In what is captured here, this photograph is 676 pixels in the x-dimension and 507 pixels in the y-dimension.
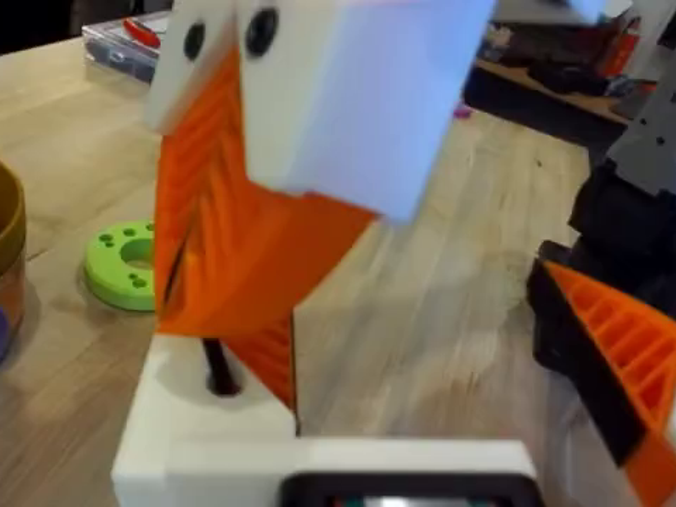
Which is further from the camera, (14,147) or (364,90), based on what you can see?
(14,147)

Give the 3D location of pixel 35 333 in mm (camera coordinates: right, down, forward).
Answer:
(-199, 52, 321)

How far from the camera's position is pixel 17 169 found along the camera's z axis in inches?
17.74

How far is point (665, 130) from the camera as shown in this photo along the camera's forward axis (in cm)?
39.0

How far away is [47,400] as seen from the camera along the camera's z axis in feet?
0.941

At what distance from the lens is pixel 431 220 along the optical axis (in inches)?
22.85

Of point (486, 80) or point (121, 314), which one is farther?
point (486, 80)

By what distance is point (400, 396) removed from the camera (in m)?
0.368

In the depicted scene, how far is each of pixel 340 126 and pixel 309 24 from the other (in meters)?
0.019

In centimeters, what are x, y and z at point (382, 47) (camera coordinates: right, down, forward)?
(0.8, -3.7, 9.3)

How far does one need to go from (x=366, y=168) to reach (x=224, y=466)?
0.066 meters

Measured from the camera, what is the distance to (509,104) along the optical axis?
6.058ft

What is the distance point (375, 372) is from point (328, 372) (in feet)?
0.119

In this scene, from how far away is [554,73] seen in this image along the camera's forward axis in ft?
6.207

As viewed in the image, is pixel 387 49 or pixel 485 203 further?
pixel 485 203

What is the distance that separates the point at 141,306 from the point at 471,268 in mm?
322

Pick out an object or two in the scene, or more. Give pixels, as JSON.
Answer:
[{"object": "thin dark screw", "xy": [220, 369]}]

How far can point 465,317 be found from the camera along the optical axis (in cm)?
45.9
